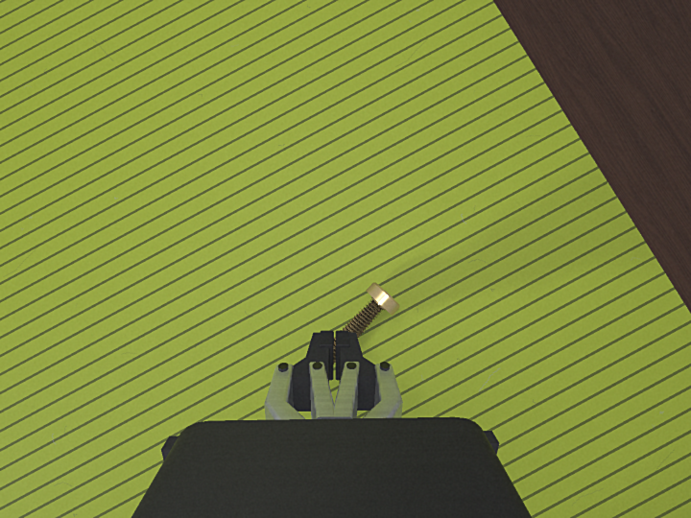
If I'm looking through this camera, how far away is the bolt at 371,310? No need to be exact. Answer in a sentence.
It's roughly 0.18 metres from the lens.
Work out how far pixel 151,353 is from the camera's viewpoint. No need to be exact. Tell me briefly.
Roughly 0.19 metres.
How far off is pixel 367,12 from whoever took this picture? No need to be exact. Answer in a sentence.
That's 0.20 metres.
Please tell me the depth of pixel 170,171 as seen from the camera. No need to be exact. Answer in a sentence.
I'd say 0.20 metres.
Looking at this photo, what's the depth of pixel 515,79? No need to be exact. Tell me briefly.
Looks like 0.20 metres.
is the camera less than 0.12 metres away from pixel 450,69
Write 1 for yes and 0 for no.
0
From where this photo was taken, how far away is pixel 536,85? No need to be exact. Answer in a sentence.
The depth is 0.20 metres.
Please report the distance between the lens and pixel 353,22. No need to be exact. Tell me briefly.
0.20 metres or so.
